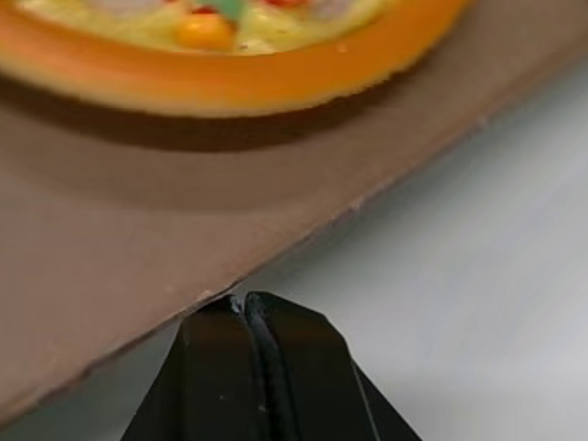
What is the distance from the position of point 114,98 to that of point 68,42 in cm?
1.3

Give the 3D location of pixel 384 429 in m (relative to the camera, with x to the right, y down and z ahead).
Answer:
(0.009, 0.021, 0.070)

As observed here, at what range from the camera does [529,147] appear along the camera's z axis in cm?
18.4

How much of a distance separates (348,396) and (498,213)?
0.114 metres

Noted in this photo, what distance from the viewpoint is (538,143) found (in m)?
0.186

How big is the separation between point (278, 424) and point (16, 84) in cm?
9.8

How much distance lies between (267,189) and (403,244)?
1.50 inches

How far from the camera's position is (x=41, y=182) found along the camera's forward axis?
0.419 ft

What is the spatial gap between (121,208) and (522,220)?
0.099m

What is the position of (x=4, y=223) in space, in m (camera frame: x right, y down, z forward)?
(-0.054, 0.001, 0.122)

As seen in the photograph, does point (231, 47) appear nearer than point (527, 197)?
Yes

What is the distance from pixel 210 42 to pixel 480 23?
0.081m

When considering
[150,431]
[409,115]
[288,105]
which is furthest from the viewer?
[409,115]

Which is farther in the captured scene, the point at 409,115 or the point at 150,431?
the point at 409,115

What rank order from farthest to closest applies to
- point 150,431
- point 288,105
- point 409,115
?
point 409,115 → point 288,105 → point 150,431

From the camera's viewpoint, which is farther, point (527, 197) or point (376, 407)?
point (527, 197)

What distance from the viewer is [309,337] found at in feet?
0.255

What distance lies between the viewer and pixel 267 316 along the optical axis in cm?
8.2

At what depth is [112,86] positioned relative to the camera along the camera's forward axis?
0.120 metres

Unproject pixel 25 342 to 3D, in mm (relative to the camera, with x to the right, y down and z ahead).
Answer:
(-48, 22, 116)

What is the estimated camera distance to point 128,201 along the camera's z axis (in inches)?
5.21

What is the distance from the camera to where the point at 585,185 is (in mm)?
185

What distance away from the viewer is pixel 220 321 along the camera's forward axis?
8.1 centimetres
